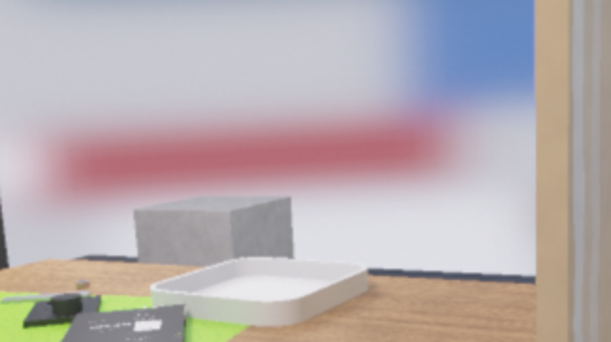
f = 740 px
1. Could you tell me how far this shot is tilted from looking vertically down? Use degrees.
86
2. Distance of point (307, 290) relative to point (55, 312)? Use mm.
339
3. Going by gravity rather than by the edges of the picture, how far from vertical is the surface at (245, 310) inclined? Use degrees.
1
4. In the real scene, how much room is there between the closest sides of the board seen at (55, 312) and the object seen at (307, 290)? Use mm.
71
